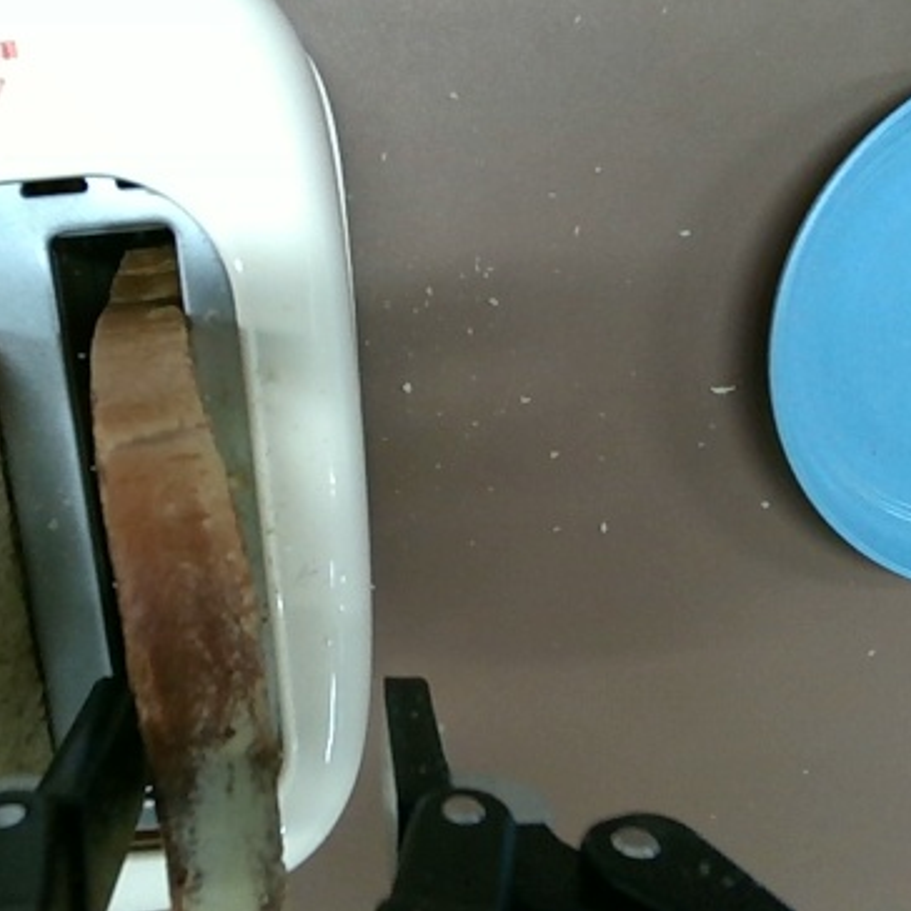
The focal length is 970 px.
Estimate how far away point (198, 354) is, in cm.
19.3
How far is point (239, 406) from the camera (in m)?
0.194
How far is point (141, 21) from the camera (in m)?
0.178
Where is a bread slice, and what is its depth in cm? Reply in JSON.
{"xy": [183, 584], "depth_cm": 12.9}
